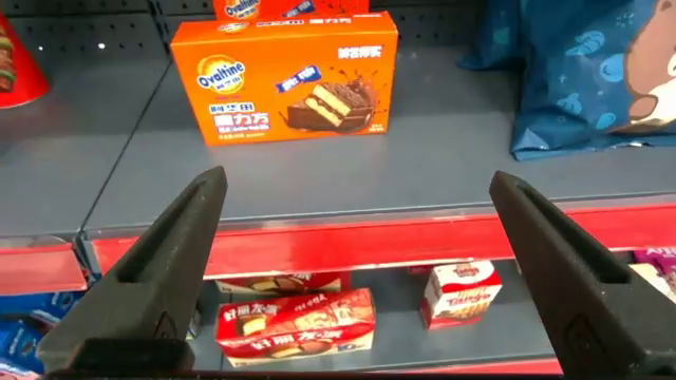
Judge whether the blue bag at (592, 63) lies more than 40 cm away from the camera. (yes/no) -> No
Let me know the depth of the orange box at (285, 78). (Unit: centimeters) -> 28.4 cm
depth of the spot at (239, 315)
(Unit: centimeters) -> 51.7 cm
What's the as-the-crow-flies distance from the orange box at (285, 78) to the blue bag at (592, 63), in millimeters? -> 244 mm
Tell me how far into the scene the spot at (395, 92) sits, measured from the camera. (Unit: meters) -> 0.387 m
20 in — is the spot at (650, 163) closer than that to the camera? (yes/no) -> Yes
